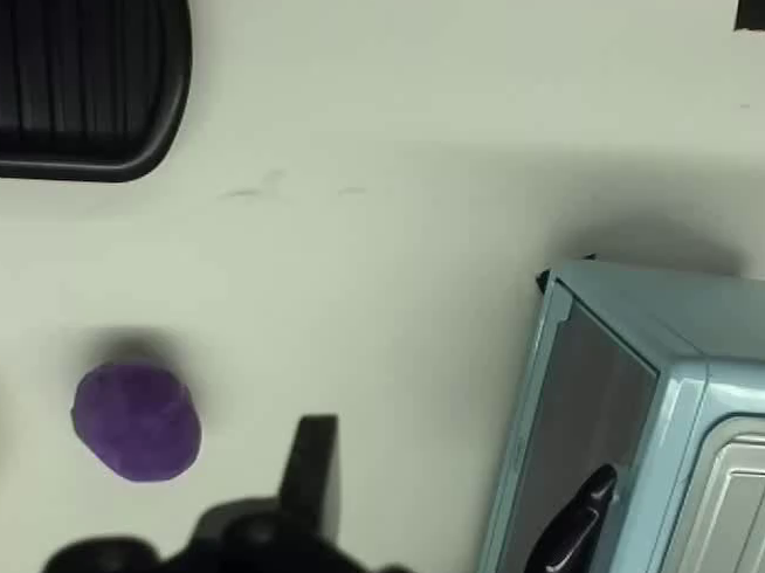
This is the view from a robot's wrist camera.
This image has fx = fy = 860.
**Question:** How wide does the hand have to open to take the purple grape toy?
Options: 7 centimeters | 16 centimeters
**Answer:** 7 centimeters

**Question:** camera to the purple grape toy distance pls
Options: 108 centimeters | 75 centimeters | 52 centimeters
**Answer:** 52 centimeters

